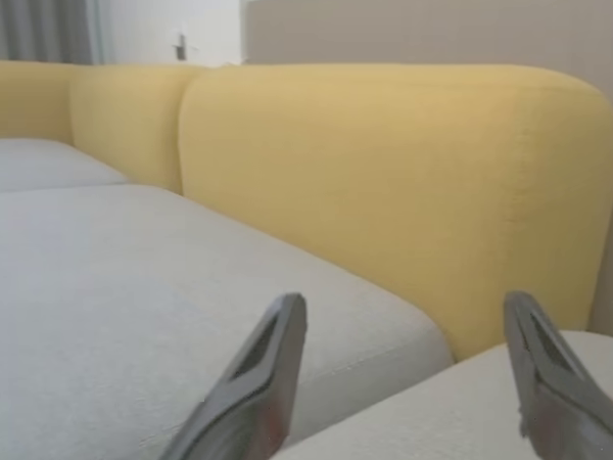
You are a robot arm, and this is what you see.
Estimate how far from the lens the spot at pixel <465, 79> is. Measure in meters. Around 0.710 meters.
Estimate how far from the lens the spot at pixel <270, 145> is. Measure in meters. Around 1.093 meters.
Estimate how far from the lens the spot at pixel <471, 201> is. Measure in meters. Around 0.664 meters.
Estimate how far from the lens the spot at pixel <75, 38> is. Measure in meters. Around 3.240 meters.
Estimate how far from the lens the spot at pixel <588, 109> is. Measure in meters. Around 0.666 meters.
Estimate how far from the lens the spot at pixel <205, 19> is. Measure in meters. Around 1.972 meters.
